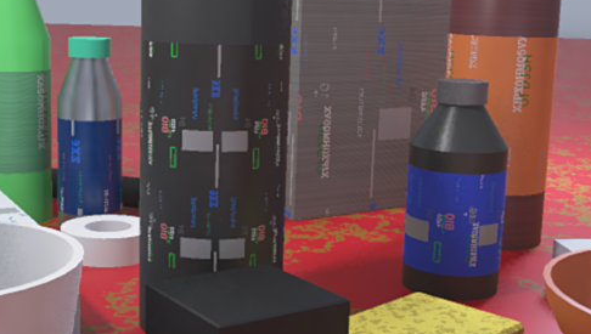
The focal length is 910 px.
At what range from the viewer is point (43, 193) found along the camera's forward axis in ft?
2.22

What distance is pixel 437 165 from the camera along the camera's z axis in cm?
53.1

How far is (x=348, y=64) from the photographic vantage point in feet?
2.36

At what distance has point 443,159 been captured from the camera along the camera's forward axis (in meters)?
0.53

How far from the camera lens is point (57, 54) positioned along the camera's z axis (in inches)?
99.89

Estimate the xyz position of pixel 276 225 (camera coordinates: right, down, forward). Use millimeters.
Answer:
(-10, 29, 460)

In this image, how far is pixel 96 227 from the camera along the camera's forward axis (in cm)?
61.5

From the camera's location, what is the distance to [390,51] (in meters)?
0.74

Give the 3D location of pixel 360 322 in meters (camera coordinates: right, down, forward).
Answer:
(0.030, 0.072, 0.427)

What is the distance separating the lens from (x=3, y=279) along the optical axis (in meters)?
0.31

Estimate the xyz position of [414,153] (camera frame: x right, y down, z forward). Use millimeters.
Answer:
(70, -8, 545)

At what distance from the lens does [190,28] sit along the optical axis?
16.63 inches
